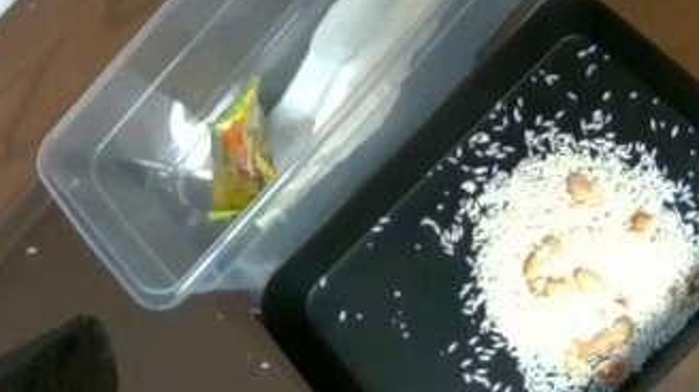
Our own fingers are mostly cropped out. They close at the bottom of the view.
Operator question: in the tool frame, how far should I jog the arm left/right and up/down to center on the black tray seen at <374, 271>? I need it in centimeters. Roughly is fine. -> The sideways and vertical offset from the gripper's axis to the black tray seen at <374, 271> is 5 cm left and 19 cm down.
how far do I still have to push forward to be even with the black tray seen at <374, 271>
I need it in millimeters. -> About 280 mm along the axis.
